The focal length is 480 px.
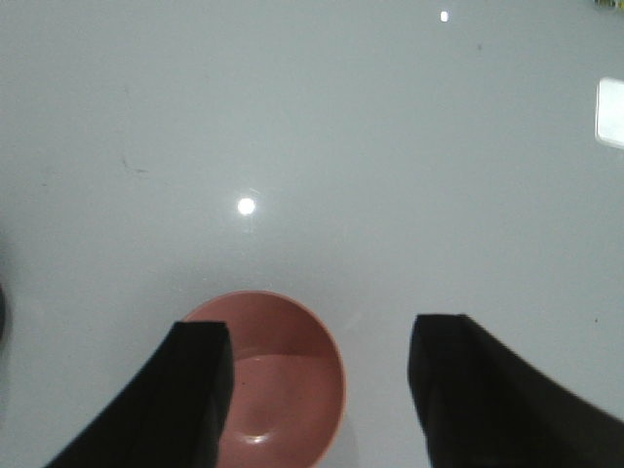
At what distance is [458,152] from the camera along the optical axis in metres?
0.486

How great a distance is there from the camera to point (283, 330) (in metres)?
0.364

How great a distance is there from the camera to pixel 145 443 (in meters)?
0.071

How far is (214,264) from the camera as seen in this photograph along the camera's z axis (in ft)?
1.401

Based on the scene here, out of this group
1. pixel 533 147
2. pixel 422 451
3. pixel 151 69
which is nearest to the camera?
pixel 422 451

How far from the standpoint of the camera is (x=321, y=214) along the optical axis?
1.483ft

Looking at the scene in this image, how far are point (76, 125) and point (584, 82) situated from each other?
1.782ft

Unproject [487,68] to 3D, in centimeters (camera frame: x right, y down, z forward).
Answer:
(19.9, -17.1, 53.7)

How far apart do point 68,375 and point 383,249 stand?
0.921ft

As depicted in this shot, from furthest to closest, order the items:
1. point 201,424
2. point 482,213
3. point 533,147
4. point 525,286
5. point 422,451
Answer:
point 533,147, point 482,213, point 525,286, point 422,451, point 201,424

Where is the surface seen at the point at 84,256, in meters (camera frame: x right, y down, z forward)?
(-0.200, 0.030, 0.429)

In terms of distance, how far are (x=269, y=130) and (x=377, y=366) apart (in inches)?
10.09

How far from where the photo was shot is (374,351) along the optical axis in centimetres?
39.4

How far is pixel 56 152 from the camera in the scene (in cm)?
48.0

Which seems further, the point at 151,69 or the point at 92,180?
the point at 151,69

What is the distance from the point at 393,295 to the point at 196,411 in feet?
1.151

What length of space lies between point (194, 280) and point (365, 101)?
259 mm

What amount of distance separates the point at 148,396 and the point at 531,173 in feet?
1.548

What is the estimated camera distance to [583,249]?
0.440 meters

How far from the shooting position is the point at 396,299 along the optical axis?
1.360 ft

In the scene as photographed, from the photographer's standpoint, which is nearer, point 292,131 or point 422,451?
point 422,451

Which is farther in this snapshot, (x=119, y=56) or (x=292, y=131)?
(x=119, y=56)

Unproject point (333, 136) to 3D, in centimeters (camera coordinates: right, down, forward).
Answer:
(2.6, -8.9, 49.4)
